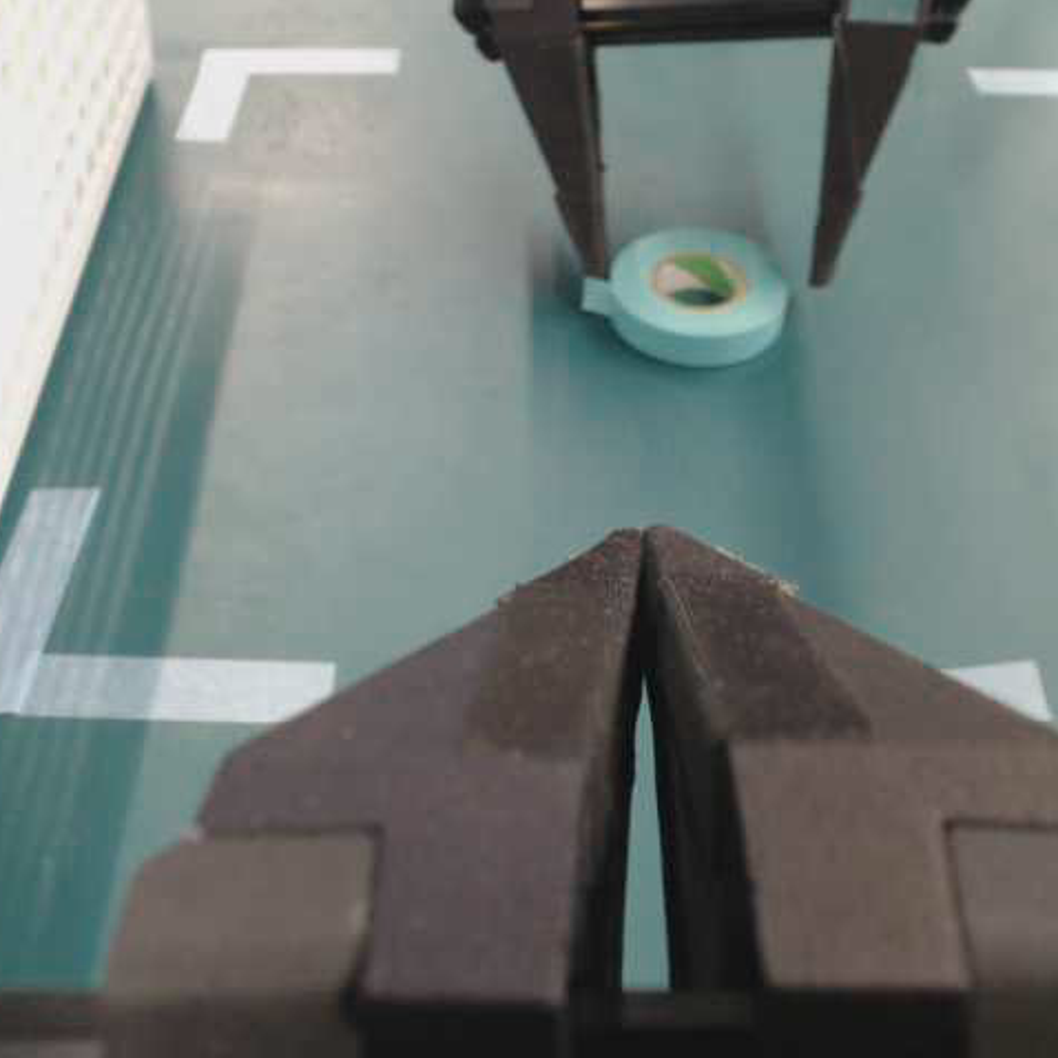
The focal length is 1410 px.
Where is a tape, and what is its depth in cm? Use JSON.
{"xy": [696, 295], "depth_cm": 43.8}
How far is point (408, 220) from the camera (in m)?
0.463
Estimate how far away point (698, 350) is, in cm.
41.6
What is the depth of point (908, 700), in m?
0.090
